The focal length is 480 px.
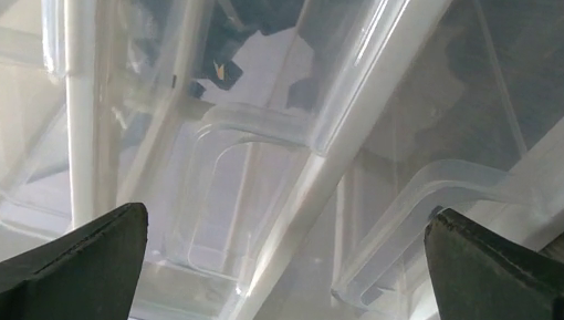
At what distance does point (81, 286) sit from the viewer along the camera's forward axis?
0.10 metres

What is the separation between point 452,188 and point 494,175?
0.56 inches

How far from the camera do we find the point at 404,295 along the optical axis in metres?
0.20

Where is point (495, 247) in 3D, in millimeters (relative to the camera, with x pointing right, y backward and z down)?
(47, -103, 19)

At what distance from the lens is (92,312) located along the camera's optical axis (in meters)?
0.11

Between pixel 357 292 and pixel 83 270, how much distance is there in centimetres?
12.7

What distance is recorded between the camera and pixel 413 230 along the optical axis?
6.86 inches

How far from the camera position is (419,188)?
16.6 cm

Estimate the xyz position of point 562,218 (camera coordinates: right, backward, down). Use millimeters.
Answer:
(81, -135, 17)

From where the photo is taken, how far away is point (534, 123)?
0.15 m

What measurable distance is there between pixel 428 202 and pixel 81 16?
0.401 ft

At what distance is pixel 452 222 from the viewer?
12.6 cm

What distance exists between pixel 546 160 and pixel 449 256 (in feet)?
0.17

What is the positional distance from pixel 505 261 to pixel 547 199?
57 millimetres

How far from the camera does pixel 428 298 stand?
0.604 feet

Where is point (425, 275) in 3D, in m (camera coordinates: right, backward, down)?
(0.057, -0.187, 0.045)

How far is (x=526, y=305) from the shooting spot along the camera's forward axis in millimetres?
85
